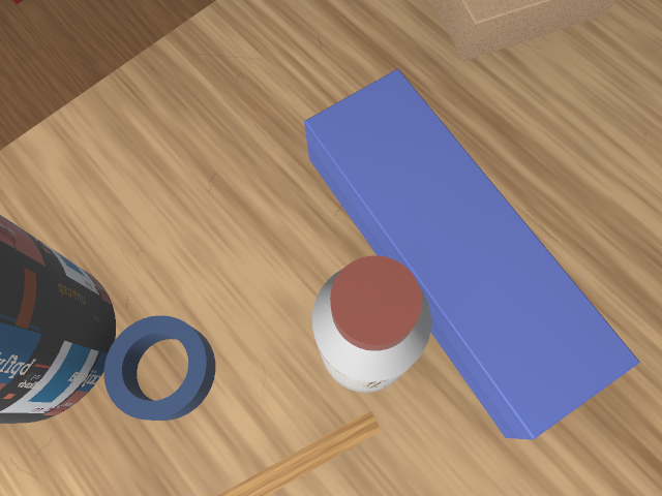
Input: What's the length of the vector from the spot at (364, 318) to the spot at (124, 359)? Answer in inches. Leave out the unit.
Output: 5.6
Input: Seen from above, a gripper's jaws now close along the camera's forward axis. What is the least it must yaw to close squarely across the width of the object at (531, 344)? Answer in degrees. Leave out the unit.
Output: 58
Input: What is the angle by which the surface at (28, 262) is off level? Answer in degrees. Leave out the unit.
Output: 89
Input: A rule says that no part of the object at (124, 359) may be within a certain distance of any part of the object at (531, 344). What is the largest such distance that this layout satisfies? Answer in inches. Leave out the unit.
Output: 3.9
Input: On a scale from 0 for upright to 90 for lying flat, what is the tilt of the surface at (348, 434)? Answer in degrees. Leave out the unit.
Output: 90
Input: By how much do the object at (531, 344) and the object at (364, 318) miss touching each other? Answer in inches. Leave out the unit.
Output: 0.4
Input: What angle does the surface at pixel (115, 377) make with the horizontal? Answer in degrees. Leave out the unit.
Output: 0
